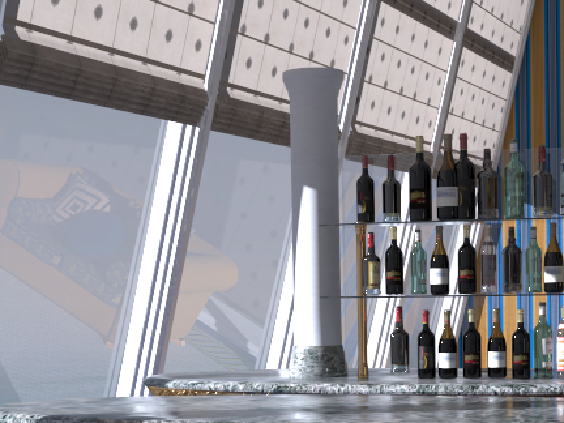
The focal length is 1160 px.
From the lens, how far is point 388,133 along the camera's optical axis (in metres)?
7.49

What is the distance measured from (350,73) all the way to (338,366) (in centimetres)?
295

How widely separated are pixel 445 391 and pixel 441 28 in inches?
178

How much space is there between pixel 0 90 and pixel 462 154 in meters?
23.2

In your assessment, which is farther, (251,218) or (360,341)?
(251,218)

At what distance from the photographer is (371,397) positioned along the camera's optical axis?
136 inches

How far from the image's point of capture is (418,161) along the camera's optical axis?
13.4 feet

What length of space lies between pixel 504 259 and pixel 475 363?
0.59 m

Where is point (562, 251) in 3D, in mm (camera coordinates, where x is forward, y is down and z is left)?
(4050, 139, -992)

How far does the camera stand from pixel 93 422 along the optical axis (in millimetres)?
3076

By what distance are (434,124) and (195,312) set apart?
20.8 meters

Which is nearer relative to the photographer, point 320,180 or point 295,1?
point 320,180

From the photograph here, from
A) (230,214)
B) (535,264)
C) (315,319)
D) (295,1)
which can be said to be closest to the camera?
(535,264)

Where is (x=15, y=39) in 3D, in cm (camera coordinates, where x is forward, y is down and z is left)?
(435, -61, 96)

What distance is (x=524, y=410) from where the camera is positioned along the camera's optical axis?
300 centimetres

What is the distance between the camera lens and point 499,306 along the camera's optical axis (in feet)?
13.5

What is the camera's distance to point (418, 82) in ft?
25.4

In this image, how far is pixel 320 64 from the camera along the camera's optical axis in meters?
6.48

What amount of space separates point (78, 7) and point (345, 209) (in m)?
1.33

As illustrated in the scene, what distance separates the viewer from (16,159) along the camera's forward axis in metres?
26.1

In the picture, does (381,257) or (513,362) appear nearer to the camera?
(513,362)

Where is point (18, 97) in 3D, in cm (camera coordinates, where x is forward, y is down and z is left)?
(2636, -246, 574)

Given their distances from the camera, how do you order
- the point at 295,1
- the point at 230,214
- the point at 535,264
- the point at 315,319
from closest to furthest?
1. the point at 535,264
2. the point at 315,319
3. the point at 295,1
4. the point at 230,214
